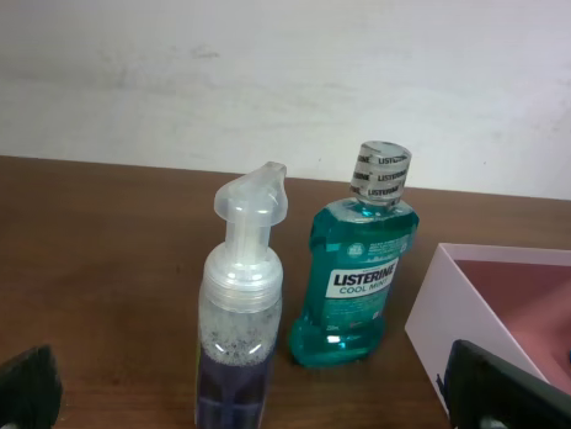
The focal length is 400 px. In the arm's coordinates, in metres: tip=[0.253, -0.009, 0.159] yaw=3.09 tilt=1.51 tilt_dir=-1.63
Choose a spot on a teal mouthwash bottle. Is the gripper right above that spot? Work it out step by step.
Teal mouthwash bottle: pixel (366, 223)
Going straight down, the gripper lands: below the picture
Offset right in the picture ~ 0.072 m
Offset up in the picture ~ 0.148 m
Picture right, in the arm's axes = (cos(yaw), sin(yaw)) = (cos(3.09), sin(3.09)) = (-0.999, 0.052)
Picture up, in the arm's axes = (-sin(yaw), cos(yaw)) = (-0.052, -0.999)
Move = offset right * picture right + offset up * picture up = 0.072 * (-0.999, 0.052) + 0.148 * (-0.052, -0.999) = (-0.080, -0.144) m
New position = tip + move = (0.253, -0.009) + (-0.080, -0.144) = (0.173, -0.153) m
Length of the move = sqrt((-0.080)**2 + (-0.144)**2) = 0.165 m
Lined up (within 0.02 m)? 0.165 >= 0.02, so no
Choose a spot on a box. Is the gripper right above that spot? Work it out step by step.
Box: pixel (518, 300)
Going straight down, the gripper lands: below the picture
Offset right in the picture ~ 0.240 m
Offset up in the picture ~ 0.199 m
Picture right, in the arm's axes = (cos(yaw), sin(yaw)) = (cos(3.09), sin(3.09)) = (-0.999, 0.052)
Picture up, in the arm's axes = (-sin(yaw), cos(yaw)) = (-0.052, -0.999)
Move = offset right * picture right + offset up * picture up = 0.240 * (-0.999, 0.052) + 0.199 * (-0.052, -0.999) = (-0.250, -0.186) m
New position = tip + move = (0.253, -0.009) + (-0.250, -0.186) = (0.003, -0.195) m
Length of the move = sqrt((-0.250)**2 + (-0.186)**2) = 0.312 m
Lined up (within 0.02 m)? 0.312 >= 0.02, so no
